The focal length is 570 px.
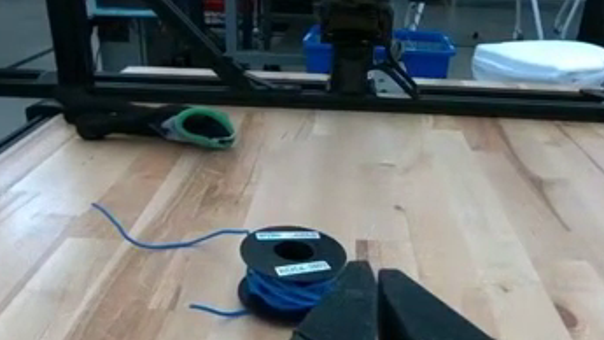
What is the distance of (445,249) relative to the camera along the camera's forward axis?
0.43 m

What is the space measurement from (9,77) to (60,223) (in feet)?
1.40

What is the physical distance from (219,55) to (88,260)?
1.271 ft

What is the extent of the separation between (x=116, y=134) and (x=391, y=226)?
34.2 centimetres

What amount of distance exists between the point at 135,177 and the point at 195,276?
180 millimetres

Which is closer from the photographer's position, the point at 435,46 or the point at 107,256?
the point at 107,256

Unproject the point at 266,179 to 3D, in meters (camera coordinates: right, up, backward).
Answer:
(-0.033, -0.010, -0.539)

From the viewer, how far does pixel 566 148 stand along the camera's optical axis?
630 millimetres

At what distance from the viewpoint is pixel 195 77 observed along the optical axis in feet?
2.62

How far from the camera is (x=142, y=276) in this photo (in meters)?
0.39

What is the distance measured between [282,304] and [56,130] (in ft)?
1.39

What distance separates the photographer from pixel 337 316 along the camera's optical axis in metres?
0.08

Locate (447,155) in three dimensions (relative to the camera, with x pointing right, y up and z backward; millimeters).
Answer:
(156, 16, -602)

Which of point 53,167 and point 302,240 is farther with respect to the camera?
point 53,167

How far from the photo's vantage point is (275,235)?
37.0 centimetres

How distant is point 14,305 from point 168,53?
261.4cm

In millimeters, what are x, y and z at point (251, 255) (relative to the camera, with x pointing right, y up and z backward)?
(-31, -53, -353)

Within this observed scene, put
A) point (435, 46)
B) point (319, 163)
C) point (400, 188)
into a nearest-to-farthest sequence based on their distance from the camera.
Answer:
point (400, 188), point (319, 163), point (435, 46)

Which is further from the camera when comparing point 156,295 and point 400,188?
point 400,188

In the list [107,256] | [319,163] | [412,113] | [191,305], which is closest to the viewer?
[191,305]

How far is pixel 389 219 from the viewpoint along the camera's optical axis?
18.52 inches

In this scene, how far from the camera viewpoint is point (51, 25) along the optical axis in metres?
0.72

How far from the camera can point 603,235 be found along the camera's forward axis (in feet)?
1.48
